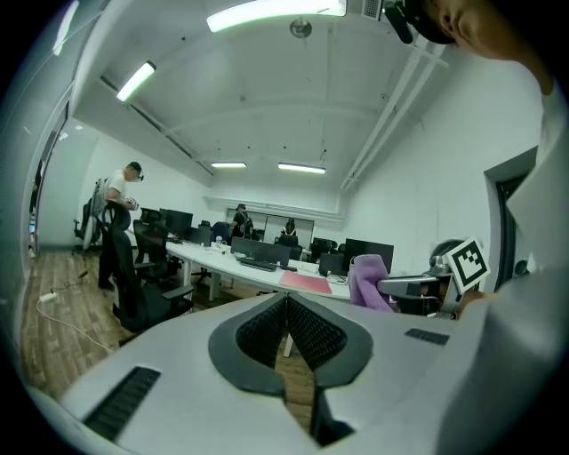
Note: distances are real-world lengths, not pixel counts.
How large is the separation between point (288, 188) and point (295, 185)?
0.894 ft

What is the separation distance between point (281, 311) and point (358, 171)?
11.495ft

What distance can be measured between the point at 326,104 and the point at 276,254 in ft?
8.702

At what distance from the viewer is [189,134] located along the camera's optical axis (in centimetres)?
295.2

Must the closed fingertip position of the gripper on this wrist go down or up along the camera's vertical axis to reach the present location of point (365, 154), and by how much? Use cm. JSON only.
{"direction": "up", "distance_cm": 154.5}

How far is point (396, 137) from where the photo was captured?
62.59 inches

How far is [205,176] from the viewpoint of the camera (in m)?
4.851

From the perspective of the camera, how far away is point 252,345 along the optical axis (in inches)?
2.49

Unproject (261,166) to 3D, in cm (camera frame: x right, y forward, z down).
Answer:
(-81.2, 434.8, -207.3)

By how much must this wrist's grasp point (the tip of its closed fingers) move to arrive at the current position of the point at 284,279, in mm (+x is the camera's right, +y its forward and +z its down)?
(-13, 1042, 417)

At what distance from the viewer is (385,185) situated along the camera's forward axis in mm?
2038

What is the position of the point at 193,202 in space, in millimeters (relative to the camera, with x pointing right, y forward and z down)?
(-3409, 4374, -917)

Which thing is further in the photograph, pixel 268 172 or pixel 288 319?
pixel 268 172

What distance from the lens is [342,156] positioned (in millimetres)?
3178

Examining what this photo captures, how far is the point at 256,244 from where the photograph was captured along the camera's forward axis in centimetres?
167.9

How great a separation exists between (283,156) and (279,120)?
1.266 metres

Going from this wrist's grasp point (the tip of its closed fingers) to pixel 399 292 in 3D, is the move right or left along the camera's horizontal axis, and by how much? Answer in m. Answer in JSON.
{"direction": "right", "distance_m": 0.175}

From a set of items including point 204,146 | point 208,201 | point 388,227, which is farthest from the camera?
point 208,201

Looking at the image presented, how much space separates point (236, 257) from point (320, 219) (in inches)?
141.62

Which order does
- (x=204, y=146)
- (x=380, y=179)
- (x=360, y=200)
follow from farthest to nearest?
(x=204, y=146) → (x=360, y=200) → (x=380, y=179)

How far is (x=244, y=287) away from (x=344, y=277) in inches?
72.39

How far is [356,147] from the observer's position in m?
2.712

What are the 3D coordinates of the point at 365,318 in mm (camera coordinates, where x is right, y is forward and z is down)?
(46, 62, 53)

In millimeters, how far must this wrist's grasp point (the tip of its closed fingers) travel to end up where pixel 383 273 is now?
199

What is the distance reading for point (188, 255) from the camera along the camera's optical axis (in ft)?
3.971

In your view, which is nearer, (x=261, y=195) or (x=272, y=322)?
(x=272, y=322)

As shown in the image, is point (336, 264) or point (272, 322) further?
point (336, 264)
